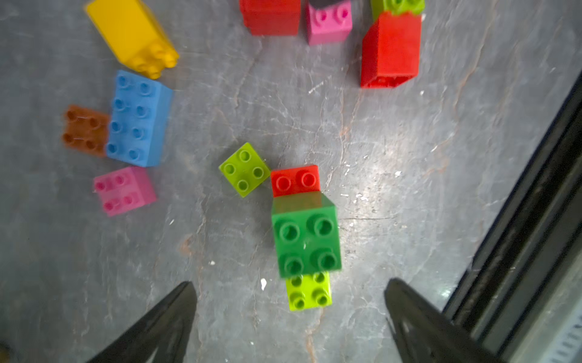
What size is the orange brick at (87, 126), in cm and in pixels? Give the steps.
Real span: about 3.2 cm
Edges: (81, 151), (92, 109)
Span in pixels = sqrt((92 - 81)^2 + (151 - 109)^2) = 43 px
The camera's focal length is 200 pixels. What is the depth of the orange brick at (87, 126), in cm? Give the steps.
Distance = focal length * real span / span in pixels = 200 * 3.2 / 43 = 14.9 cm
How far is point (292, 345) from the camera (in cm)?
21.8
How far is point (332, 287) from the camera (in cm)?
20.9
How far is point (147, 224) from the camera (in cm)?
19.2
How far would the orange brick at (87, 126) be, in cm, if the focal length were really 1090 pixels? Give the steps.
Distance = focal length * real span / span in pixels = 1090 * 3.2 / 43 = 81.1 cm
